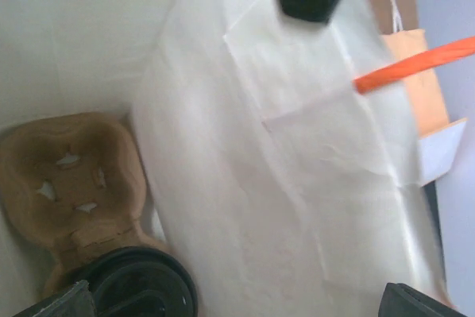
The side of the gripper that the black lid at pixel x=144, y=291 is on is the left.
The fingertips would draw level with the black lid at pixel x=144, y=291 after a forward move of 7.8 cm.
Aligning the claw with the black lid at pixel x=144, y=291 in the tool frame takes 5.8 cm to the left and 7.3 cm down.
